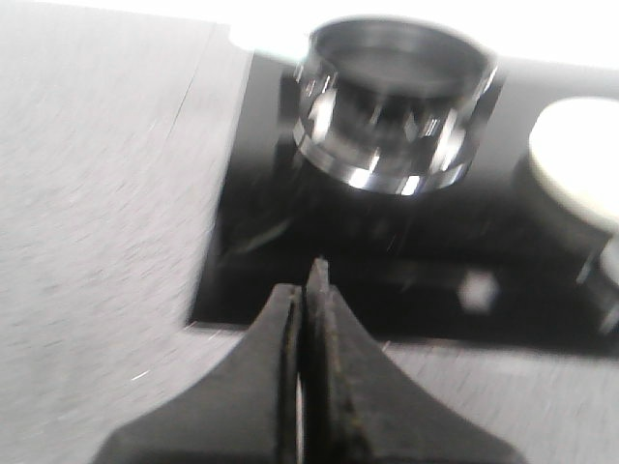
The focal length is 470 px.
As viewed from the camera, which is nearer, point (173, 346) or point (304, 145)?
point (173, 346)

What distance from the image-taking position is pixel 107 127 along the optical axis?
1.498 feet

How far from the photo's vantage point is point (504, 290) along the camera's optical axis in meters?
0.344

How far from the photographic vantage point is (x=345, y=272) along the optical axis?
1.117 ft

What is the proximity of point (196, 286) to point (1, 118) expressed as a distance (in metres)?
0.287

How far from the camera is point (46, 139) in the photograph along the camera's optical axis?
43.2cm

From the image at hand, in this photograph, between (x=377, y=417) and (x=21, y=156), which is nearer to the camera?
(x=377, y=417)

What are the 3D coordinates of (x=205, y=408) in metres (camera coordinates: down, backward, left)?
(0.025, -0.060, 0.013)

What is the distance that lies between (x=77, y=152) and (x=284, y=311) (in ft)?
1.258

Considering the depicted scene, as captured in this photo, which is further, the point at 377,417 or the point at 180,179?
the point at 180,179

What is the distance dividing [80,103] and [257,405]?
1.628 ft

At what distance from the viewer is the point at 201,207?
383mm

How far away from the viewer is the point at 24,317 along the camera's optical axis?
291 millimetres

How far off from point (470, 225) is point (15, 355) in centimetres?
33.2

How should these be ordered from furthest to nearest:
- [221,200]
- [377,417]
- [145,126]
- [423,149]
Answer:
[145,126] > [423,149] > [221,200] > [377,417]

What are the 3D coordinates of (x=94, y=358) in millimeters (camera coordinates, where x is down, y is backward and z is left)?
(85, -275, 124)

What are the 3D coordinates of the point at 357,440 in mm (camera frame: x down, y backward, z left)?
(27, -56, -6)

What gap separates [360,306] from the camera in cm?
31.8

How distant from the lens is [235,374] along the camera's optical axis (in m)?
0.073

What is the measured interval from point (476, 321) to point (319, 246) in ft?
0.395

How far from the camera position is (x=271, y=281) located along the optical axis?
1.073 feet

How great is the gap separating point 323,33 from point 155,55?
0.788 ft

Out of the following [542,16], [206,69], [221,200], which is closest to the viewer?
[221,200]
